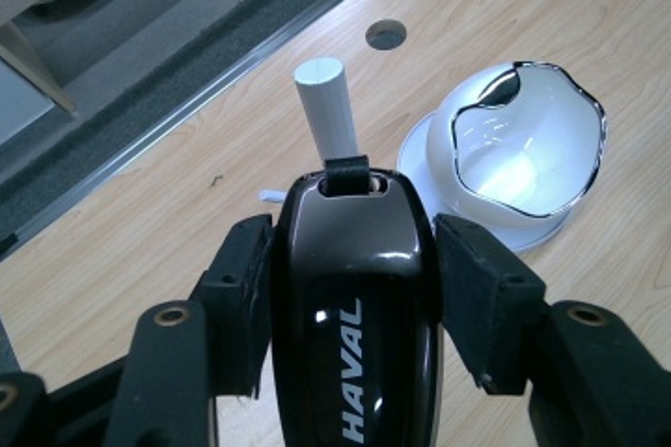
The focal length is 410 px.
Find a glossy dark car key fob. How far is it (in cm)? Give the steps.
Location: (355, 278)
Opposite edges: (273, 307), (437, 302)
Apparent span = sqrt((437 - 273)**2 + (307 - 302)**2) = 164 px
Real span ~ 3.8 cm
Distance = focal length * real span / apparent span = 410 * 3.8 / 164 = 9.5 cm
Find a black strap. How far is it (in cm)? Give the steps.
Location: (347, 172)
Opposite edges: (327, 175), (369, 175)
Apparent span = 369 - 327 = 42 px
Real span ~ 1.1 cm
Distance = focal length * real span / apparent span = 410 * 1.1 / 42 = 10.7 cm
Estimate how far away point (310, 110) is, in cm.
16.8
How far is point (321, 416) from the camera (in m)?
0.09
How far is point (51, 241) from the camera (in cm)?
46.5
